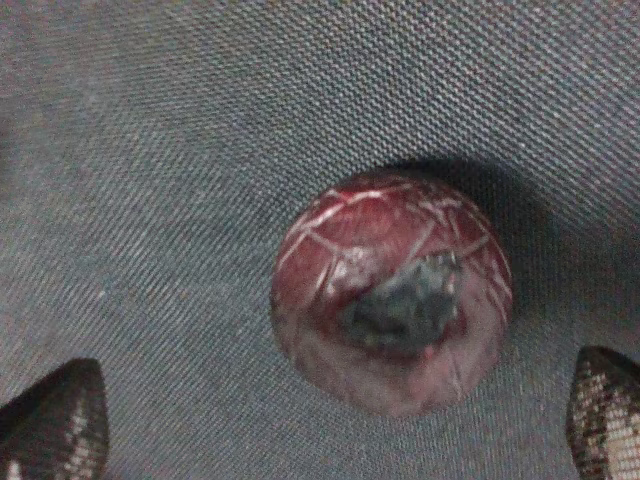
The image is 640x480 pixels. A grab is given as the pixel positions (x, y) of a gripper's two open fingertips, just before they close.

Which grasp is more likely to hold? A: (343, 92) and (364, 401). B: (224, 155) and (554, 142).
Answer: A

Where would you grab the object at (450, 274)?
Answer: [[239, 259], [547, 268]]

